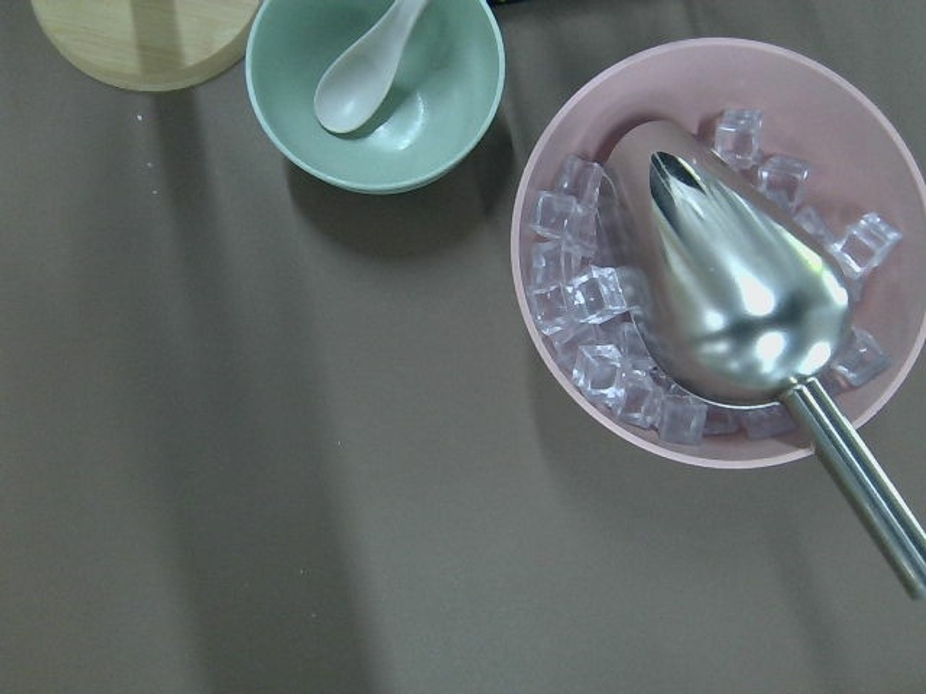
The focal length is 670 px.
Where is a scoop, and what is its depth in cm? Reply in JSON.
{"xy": [744, 317], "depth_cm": 30.1}
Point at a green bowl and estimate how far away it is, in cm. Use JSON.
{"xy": [439, 109], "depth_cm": 39.9}
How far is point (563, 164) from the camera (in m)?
0.345
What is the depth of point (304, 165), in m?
0.346
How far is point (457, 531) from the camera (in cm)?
38.4
